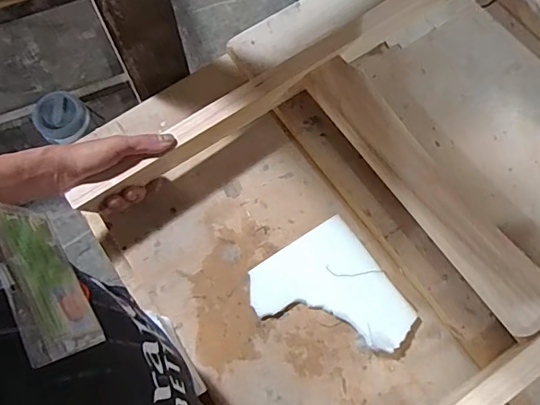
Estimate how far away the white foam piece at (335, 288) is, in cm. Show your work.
Edges: (300, 237), (392, 353)
Real size ≈ 20.0 cm
Size in the image = √((392 - 300)² + (353 - 237)²) = 148 px
Focal length ≈ 470 px
Depth = focal length · real size / size in the image = 470 · 20.0 / 148 = 63.5 cm
